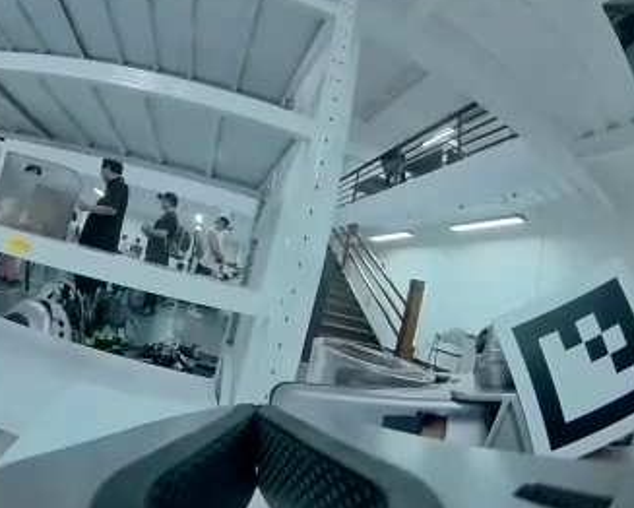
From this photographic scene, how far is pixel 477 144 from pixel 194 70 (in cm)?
379.7

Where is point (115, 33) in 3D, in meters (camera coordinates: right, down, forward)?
(-0.711, -0.860, 0.790)

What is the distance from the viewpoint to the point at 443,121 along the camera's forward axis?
415.5 centimetres

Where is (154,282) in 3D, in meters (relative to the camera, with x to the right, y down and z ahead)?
(-0.315, 0.055, 0.509)

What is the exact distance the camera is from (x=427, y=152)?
14.292 feet

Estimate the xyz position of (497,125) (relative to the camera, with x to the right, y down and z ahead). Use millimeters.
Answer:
(2350, -1624, 3469)

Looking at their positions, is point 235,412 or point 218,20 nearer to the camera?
point 235,412

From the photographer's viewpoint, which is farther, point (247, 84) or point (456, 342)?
point (456, 342)

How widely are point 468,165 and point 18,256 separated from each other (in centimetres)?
392.3

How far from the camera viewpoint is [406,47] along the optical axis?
1525 mm

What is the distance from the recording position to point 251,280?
38.93 inches

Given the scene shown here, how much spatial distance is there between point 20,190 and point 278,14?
968mm

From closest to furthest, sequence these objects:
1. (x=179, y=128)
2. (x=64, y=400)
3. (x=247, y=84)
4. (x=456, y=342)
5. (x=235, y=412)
(x=235, y=412)
(x=64, y=400)
(x=179, y=128)
(x=247, y=84)
(x=456, y=342)

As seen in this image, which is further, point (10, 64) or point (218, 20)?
point (218, 20)

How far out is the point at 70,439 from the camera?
138 millimetres

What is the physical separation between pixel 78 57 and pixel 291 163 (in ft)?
3.776

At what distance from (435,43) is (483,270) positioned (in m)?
3.339

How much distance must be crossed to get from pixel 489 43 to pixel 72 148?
97.55 inches

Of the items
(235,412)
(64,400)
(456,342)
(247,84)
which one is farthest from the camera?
(456,342)

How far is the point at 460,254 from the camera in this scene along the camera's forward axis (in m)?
4.477

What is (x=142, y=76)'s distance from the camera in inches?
20.12

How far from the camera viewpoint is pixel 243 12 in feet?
2.458

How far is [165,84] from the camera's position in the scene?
53.2 cm
